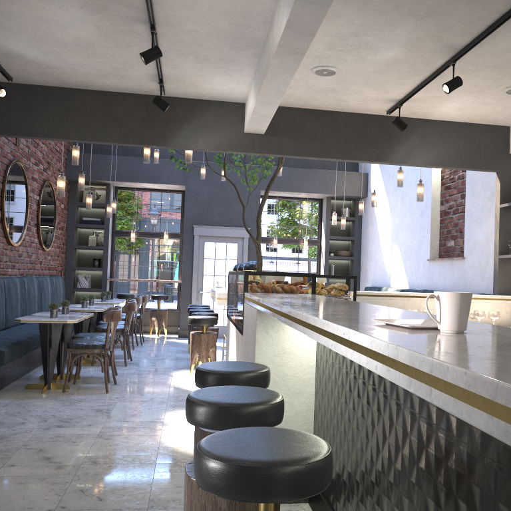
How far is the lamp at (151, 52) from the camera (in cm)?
413.4
